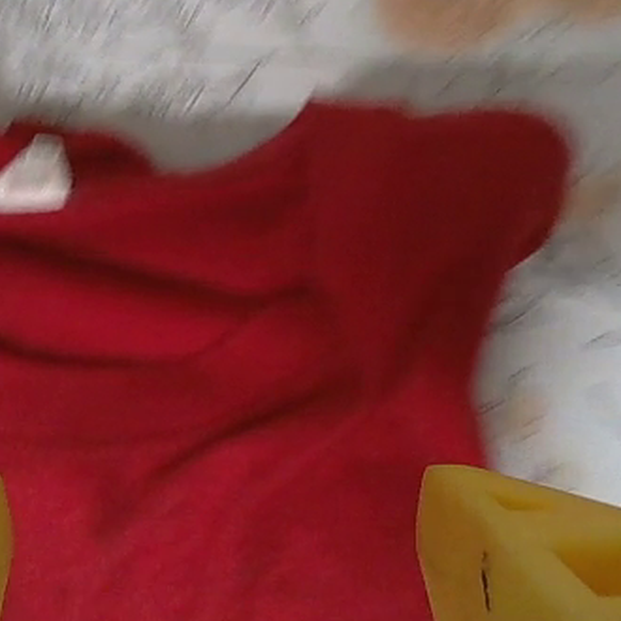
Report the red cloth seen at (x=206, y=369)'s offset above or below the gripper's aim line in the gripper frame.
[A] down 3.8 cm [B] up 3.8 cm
[A] down 3.8 cm
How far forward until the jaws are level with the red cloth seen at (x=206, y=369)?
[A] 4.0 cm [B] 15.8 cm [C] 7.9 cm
[C] 7.9 cm
